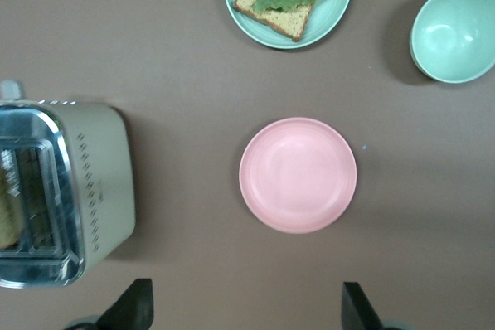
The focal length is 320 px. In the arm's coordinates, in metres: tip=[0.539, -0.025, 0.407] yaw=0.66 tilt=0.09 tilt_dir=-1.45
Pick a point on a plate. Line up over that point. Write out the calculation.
Plate: pixel (297, 166)
Where the gripper would land: (272, 174)
Offset right in the image ≈ 0.043 m
Offset up in the image ≈ 0.015 m
Image right, in the arm's axes = (cos(yaw), sin(yaw)) = (cos(0.66), sin(0.66)) = (0.790, 0.613)
Image up, in the arm's axes = (-sin(yaw), cos(yaw)) = (-0.613, 0.790)
Move = offset right × image right + offset up × image up = 0.043 × (0.790, 0.613) + 0.015 × (-0.613, 0.790) = (0.025, 0.038) m
Target = tip + move = (0.539, -0.025) + (0.025, 0.038) = (0.564, 0.013) m
Length of the move = √(0.025² + 0.038²) = 0.045 m
Lined up to begin with (within 0.02 m)? 0.045 ≥ 0.02, so no
